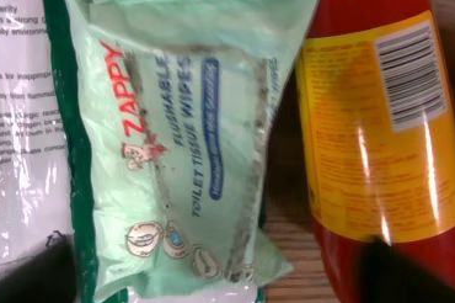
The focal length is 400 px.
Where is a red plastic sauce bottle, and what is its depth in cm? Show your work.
Location: (389, 126)
Endpoints: (301, 118), (448, 88)
Size in the image = √((448 - 301)² + (118 - 88)²) = 150 px
Real size ≈ 4.8 cm
Distance = focal length · real size / size in the image = 400 · 4.8 / 150 = 12.8 cm
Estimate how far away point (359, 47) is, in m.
0.12
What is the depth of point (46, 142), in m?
0.14
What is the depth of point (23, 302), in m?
0.07
